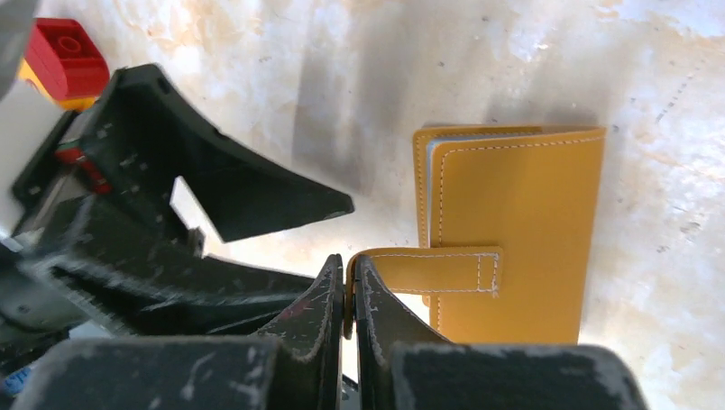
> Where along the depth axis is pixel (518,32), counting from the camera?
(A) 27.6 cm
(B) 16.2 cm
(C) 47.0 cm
B
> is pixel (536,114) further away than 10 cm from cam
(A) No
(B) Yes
B
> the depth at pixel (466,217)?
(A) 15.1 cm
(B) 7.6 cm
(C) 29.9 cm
A
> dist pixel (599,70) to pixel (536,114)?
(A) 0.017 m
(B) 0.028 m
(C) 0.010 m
B
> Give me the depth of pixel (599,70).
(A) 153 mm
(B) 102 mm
A
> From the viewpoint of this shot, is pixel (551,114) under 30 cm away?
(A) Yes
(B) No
A
